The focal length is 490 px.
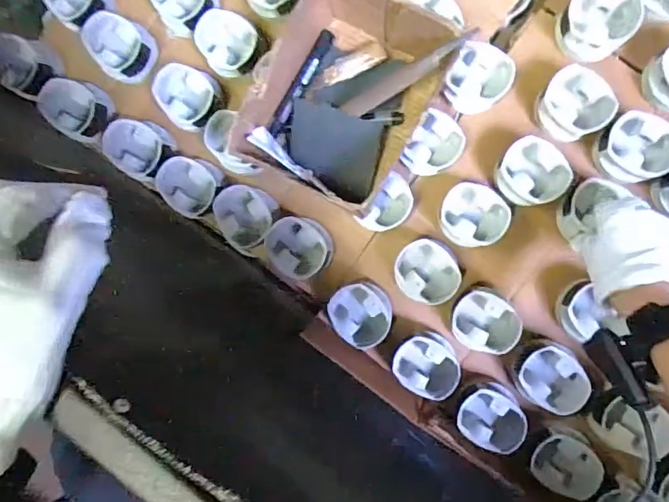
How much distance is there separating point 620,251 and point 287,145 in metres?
0.363

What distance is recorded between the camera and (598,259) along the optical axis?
470mm

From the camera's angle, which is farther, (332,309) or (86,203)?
(332,309)

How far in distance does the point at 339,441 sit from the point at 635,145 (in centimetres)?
47.1

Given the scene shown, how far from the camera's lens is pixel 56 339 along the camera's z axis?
8.75 inches

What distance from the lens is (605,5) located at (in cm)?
55.2

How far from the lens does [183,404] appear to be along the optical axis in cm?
43.3

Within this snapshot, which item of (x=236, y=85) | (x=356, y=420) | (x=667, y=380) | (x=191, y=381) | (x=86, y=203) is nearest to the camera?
(x=86, y=203)

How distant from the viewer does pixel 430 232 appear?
619mm

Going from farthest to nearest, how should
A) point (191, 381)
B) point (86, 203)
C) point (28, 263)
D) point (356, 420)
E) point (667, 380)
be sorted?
point (356, 420) > point (191, 381) > point (667, 380) > point (86, 203) > point (28, 263)

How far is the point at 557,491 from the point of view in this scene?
551 mm

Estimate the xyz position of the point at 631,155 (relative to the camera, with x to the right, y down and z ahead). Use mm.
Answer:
(331, -106, 542)

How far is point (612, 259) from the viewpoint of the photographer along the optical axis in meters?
0.454

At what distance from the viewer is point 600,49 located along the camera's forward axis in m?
0.548

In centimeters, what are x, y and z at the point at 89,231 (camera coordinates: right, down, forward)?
(-12.5, -1.0, 24.7)

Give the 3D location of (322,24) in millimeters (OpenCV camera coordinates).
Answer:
(-14, -260, 557)

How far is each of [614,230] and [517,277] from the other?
14.8 centimetres

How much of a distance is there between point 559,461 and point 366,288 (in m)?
0.297

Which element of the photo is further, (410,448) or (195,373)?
(410,448)

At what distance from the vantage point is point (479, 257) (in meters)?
0.602

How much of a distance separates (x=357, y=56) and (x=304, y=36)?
0.217ft

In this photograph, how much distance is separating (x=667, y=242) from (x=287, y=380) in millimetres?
401

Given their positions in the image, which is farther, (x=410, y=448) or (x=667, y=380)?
(x=410, y=448)
